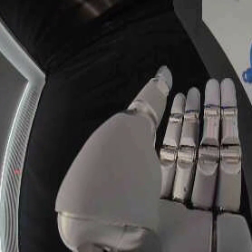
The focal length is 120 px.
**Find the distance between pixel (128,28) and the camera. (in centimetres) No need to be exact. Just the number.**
106

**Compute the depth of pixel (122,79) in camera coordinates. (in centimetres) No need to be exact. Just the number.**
89

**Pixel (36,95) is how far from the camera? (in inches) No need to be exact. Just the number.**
58

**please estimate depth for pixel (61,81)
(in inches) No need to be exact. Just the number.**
51

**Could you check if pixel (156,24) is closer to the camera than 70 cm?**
no

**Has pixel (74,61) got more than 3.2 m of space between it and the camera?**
no

